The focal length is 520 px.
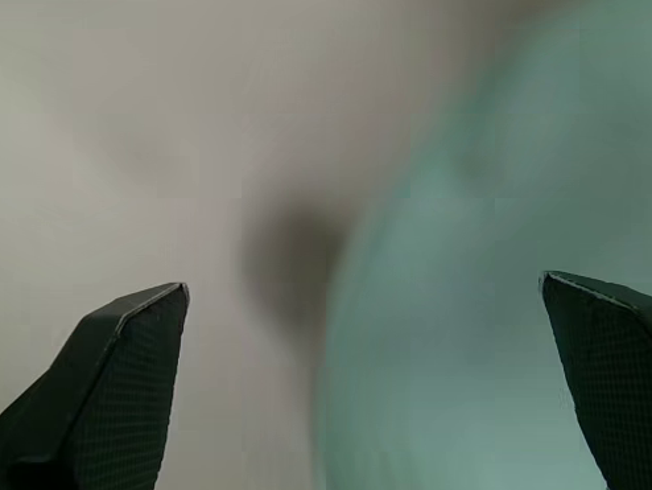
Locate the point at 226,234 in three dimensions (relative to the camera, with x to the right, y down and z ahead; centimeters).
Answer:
(-2.5, -0.2, 12.8)

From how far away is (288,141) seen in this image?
0.421ft

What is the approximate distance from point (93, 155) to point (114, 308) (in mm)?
62

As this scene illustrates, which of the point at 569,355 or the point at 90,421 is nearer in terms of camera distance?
the point at 90,421

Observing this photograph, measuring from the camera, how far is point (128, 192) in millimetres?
127

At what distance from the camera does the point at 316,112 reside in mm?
128

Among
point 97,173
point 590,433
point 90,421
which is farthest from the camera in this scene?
point 97,173

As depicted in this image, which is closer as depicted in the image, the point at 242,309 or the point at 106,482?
the point at 106,482

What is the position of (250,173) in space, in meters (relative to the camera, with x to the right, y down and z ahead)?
(-0.019, -0.017, 0.129)

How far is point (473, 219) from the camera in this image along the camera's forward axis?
114 mm

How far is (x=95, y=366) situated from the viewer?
0.063 metres

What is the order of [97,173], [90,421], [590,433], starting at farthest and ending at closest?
[97,173], [590,433], [90,421]

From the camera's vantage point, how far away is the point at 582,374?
87 millimetres

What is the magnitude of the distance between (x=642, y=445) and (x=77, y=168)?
0.126 meters

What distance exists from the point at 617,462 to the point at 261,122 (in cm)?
10.0

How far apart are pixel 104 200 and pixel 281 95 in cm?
5.0

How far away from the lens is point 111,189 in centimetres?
12.6

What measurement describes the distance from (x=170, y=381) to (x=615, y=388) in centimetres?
7.1

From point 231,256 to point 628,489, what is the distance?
0.301ft

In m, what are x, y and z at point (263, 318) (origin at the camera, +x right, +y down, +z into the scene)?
(-0.015, 0.018, 0.125)

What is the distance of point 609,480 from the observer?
0.080m

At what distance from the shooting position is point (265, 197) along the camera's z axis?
12.9cm

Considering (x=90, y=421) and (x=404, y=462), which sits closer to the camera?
(x=90, y=421)
